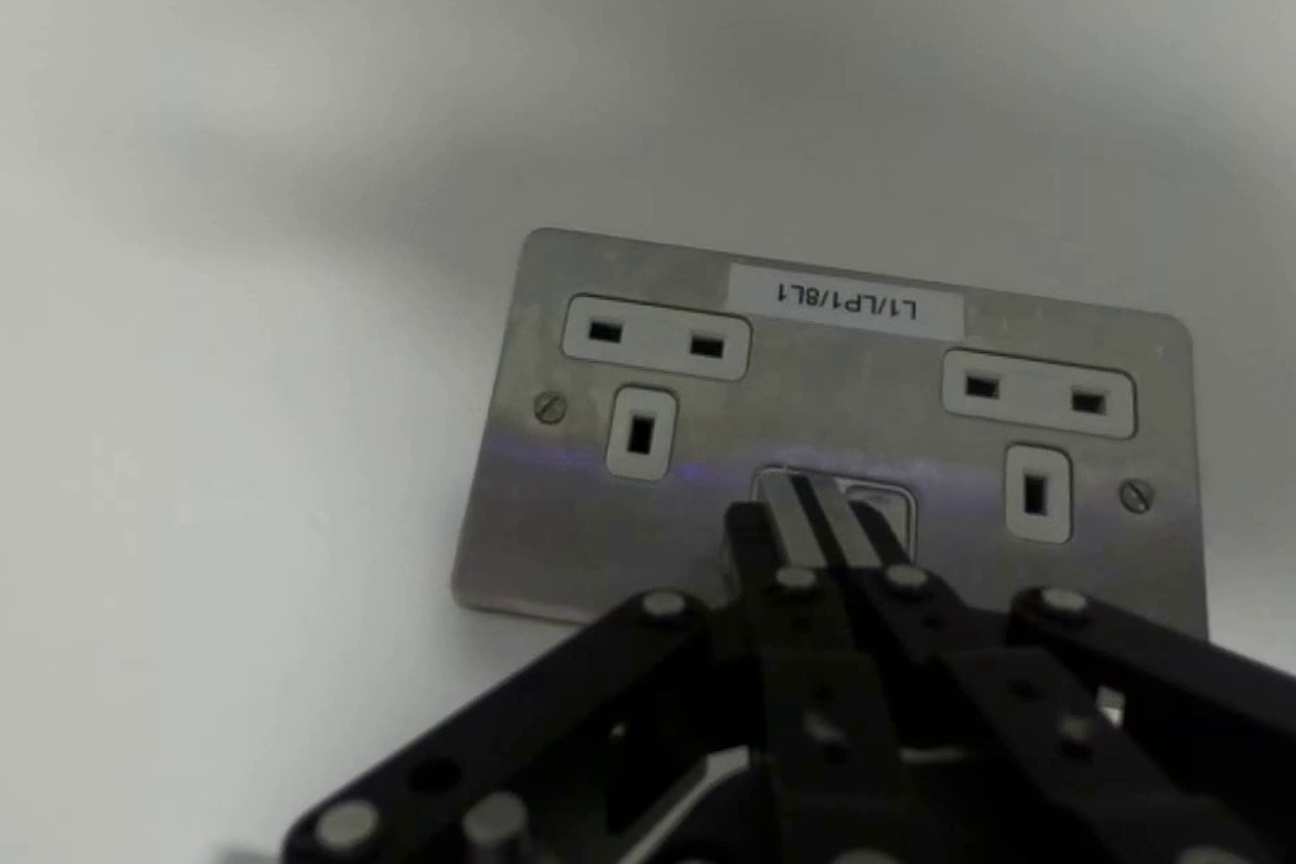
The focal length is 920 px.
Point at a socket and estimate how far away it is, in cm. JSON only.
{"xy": [832, 403], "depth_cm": 19.3}
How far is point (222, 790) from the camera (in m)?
0.17
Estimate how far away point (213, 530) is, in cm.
18.5
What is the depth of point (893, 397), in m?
0.19
